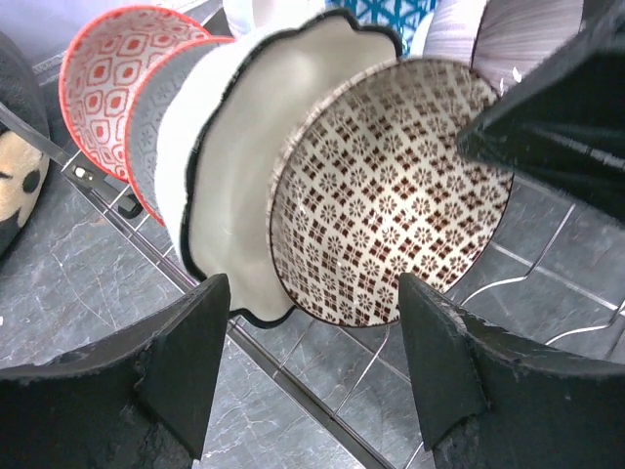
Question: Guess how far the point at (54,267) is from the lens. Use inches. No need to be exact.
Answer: Looks like 14 in.

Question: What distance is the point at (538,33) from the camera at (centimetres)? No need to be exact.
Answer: It's roughly 22 cm from the lens.

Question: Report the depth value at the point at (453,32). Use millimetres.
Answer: Looks like 164 mm.

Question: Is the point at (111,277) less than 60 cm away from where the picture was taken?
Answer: Yep

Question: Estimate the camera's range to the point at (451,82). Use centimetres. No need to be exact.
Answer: About 14 cm from the camera.

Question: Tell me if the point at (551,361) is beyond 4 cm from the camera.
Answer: Yep

